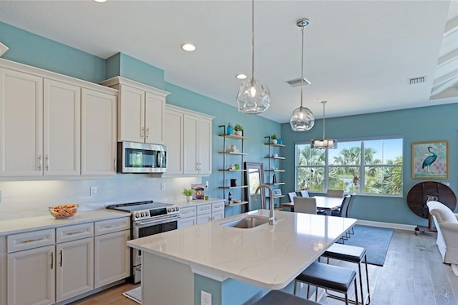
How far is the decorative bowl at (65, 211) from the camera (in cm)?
279.5
